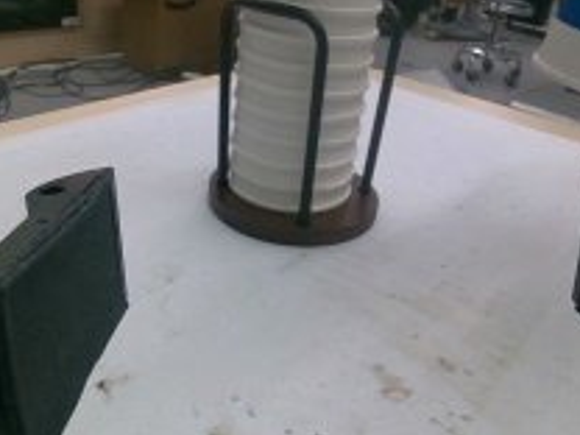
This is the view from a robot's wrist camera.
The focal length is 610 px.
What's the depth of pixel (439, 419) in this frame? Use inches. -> It's about 9.5 inches away.
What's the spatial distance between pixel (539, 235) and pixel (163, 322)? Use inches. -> Somewhere around 9.7 inches.
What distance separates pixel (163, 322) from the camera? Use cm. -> Depth: 27.7 centimetres.
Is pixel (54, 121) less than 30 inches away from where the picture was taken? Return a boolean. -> True
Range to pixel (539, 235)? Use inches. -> Depth: 15.3 inches.
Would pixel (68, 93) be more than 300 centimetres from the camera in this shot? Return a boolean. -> False
